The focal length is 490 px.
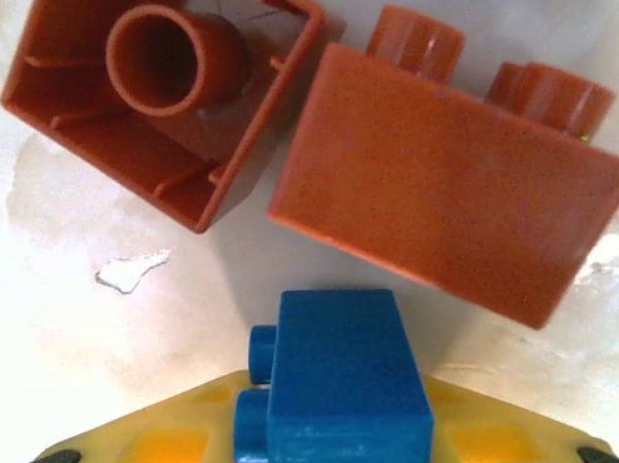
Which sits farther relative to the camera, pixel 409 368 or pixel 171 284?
pixel 171 284

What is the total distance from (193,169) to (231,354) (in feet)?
0.14

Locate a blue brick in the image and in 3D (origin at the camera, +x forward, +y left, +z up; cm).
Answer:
(340,387), at (6.1, -0.4, -1.9)

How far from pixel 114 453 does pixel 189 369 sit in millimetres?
36

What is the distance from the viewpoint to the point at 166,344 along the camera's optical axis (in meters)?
0.10

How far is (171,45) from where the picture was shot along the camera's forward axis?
7.1cm

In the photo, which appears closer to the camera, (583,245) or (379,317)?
(583,245)

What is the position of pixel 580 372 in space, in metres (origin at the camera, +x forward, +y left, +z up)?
(0.083, -0.046, -0.024)

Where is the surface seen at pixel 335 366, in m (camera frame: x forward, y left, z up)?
(0.065, -0.003, -0.018)

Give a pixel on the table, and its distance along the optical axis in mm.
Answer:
(20,282), 104 mm

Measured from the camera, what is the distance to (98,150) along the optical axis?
0.06 metres

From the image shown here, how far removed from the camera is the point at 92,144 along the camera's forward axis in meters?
0.07

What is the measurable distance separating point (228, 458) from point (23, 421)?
0.256 feet

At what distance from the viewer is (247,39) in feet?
0.25

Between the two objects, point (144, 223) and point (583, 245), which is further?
point (144, 223)

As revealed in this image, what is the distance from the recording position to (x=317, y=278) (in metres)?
0.09

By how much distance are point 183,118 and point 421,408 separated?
0.06 m

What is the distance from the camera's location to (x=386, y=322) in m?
0.07

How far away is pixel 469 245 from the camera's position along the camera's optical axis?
0.157 feet
